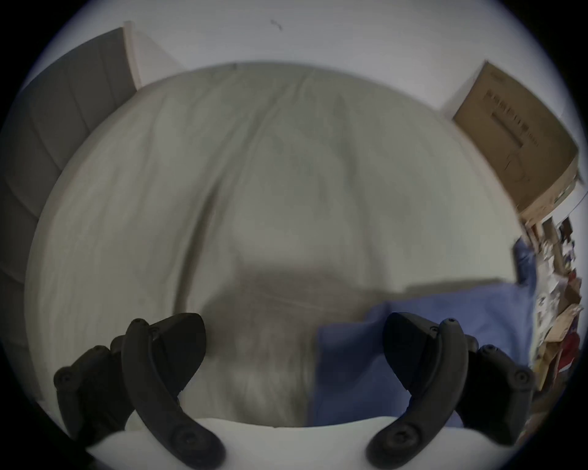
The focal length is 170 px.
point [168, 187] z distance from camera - 11.7 cm
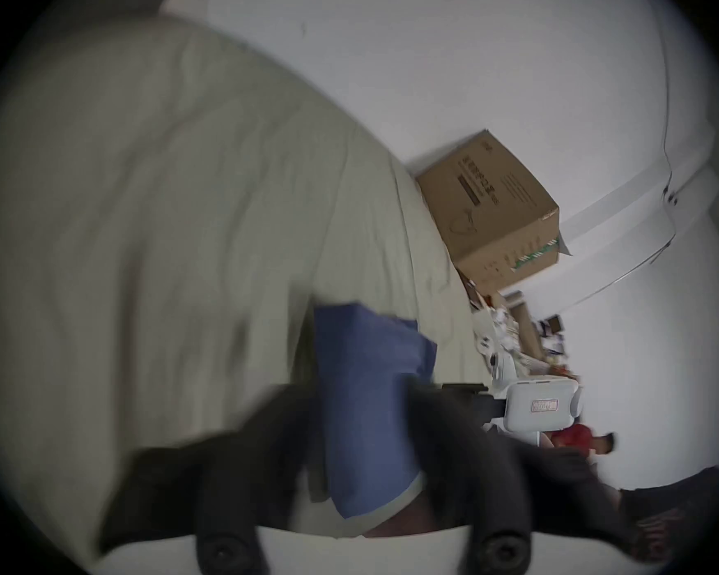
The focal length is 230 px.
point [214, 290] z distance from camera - 15.5 cm
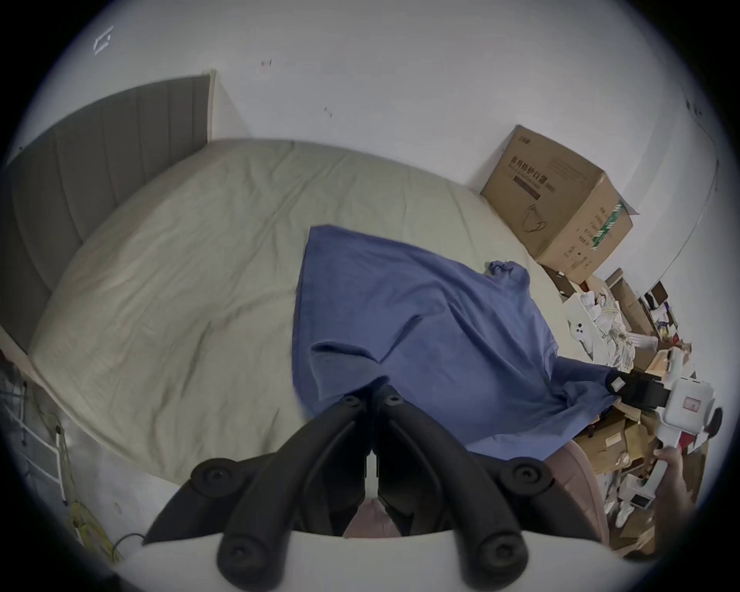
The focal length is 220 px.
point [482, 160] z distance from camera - 95.6 cm
